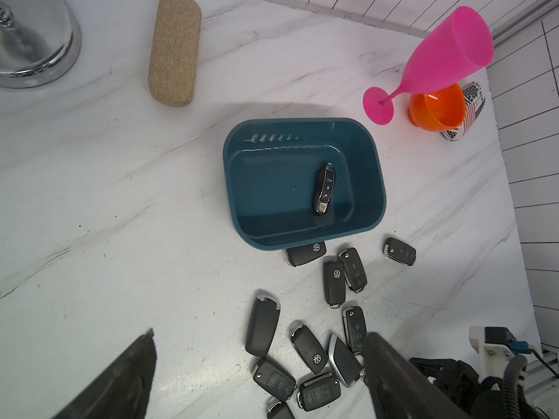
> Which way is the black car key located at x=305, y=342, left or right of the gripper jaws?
Going by the photo, right.
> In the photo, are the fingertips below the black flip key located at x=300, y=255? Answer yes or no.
Yes.
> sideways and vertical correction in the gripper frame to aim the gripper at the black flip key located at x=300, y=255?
Shift 7.9 centimeters right and 13.5 centimeters down.
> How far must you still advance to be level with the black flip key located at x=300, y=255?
23.0 centimeters.
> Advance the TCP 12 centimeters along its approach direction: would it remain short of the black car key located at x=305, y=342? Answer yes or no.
Yes
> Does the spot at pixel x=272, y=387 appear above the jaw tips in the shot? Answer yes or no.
No.
